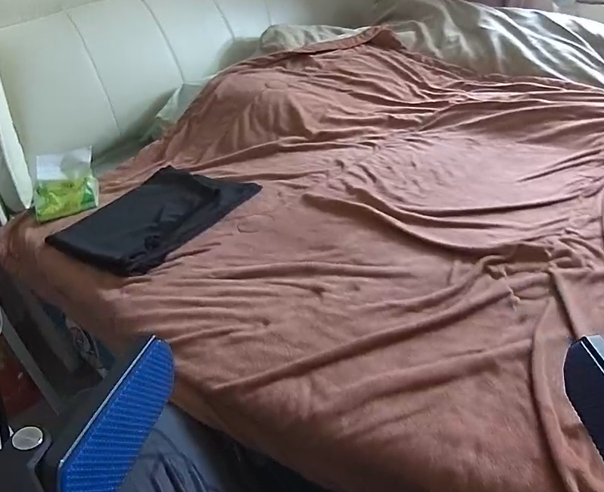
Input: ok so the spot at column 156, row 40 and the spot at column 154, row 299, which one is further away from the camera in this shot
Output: the spot at column 156, row 40
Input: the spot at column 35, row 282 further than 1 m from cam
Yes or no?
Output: no
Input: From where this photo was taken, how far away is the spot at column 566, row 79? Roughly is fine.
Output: 0.96 m
